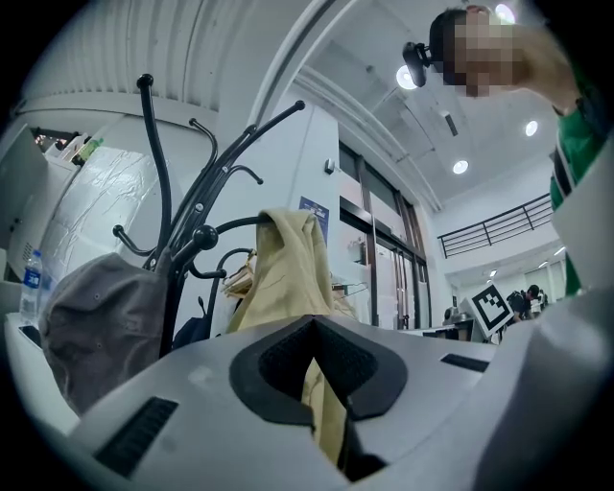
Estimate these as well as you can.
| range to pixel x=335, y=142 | 1.9 m. |
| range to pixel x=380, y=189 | 3.2 m. |
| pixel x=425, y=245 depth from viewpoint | 3.5 m. |
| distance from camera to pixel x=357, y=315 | 0.9 m. |
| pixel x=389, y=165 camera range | 3.0 m. |
